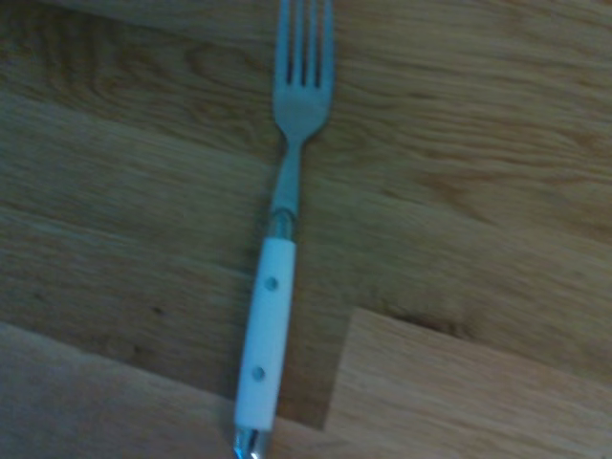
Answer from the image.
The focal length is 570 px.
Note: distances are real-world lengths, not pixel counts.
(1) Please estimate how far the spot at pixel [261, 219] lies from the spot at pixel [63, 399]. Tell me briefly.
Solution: ~0.112 meters
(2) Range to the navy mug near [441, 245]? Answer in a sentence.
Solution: I can't tell, because I don't see any navy mug.
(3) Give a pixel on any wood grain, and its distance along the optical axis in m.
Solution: [330, 273], 0.250 meters
